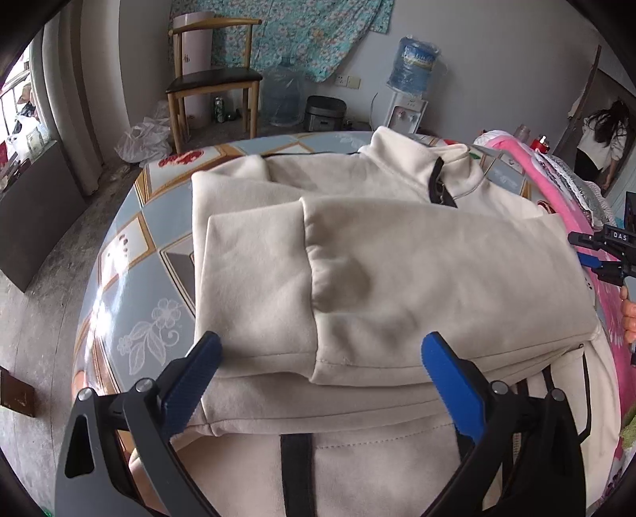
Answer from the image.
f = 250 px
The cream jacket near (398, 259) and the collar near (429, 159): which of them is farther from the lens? The collar.
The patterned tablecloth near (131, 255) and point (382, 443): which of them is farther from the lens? The patterned tablecloth near (131, 255).
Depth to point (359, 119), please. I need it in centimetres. 148 cm.
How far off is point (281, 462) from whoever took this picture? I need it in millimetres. 95 mm.
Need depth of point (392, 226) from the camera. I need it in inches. 7 in.
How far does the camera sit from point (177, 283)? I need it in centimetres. 15 cm.
